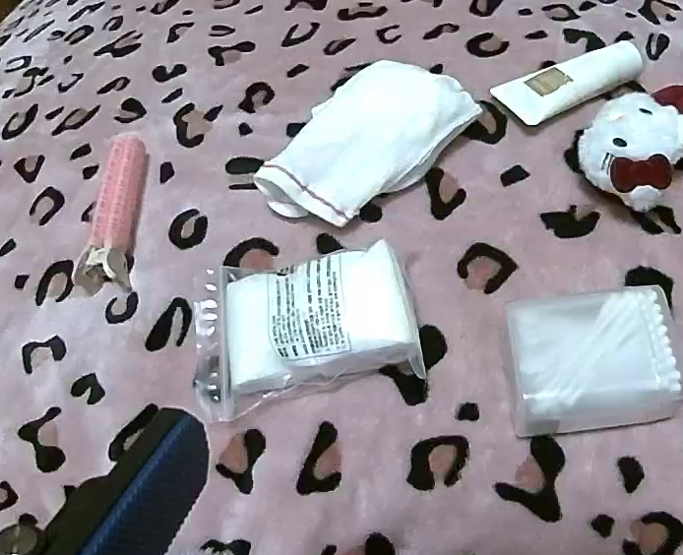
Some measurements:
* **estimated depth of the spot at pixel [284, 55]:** 17 in
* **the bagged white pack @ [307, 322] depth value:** 11 in
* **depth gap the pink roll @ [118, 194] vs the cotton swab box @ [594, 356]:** 5 in
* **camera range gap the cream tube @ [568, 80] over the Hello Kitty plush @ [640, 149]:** 2 in
